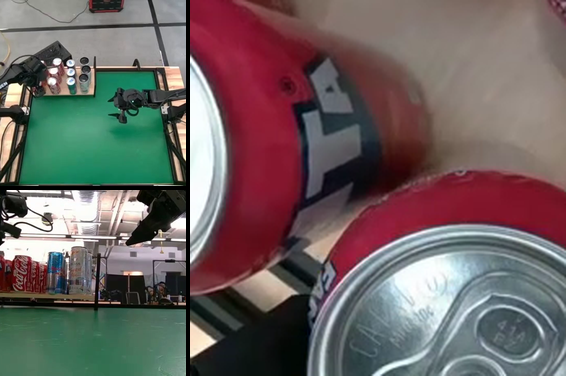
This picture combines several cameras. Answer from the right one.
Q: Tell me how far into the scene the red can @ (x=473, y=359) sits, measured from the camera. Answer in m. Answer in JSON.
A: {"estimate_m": 0.082}
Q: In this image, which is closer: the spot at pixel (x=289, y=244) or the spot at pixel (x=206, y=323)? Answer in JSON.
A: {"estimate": "spot at pixel (x=289, y=244)"}
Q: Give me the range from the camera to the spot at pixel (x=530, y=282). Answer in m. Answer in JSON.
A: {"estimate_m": 0.080}
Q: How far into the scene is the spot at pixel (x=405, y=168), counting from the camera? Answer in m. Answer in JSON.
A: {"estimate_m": 0.176}
